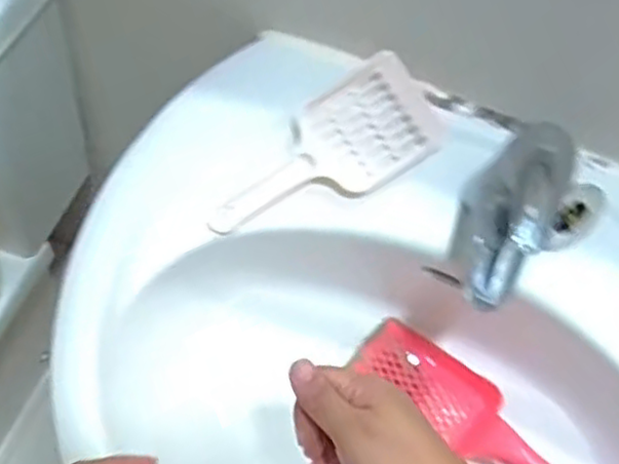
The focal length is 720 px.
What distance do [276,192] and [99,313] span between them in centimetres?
15.9

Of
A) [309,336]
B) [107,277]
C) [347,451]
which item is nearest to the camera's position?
[347,451]

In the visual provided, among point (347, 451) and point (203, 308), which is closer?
point (347, 451)

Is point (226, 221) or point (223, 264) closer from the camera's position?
point (226, 221)

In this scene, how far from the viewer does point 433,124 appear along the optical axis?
577 mm

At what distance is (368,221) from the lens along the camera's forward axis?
0.598m

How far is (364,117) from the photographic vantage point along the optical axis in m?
0.589

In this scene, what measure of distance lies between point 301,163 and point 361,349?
198 millimetres

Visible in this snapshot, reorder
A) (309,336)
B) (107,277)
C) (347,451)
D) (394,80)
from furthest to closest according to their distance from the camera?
(309,336)
(394,80)
(107,277)
(347,451)

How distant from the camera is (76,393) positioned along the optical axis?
0.491 m

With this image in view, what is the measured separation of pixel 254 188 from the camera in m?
0.564

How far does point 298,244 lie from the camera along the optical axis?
65.5cm

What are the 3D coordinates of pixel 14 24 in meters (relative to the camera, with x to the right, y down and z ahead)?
(-0.253, -0.179, 0.625)

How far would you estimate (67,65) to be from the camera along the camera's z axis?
78.1 centimetres

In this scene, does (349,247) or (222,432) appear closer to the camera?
(222,432)

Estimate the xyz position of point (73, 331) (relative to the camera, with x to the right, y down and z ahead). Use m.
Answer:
(-0.164, 0.069, 0.505)

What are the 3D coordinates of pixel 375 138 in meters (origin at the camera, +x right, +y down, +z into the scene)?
(0.053, -0.076, 0.587)

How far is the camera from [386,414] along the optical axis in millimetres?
393

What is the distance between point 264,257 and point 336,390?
233 millimetres

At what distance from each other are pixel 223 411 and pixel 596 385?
0.304m

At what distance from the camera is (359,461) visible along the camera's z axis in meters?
0.390

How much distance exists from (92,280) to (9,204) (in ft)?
1.059

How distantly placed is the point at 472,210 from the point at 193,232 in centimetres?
21.5
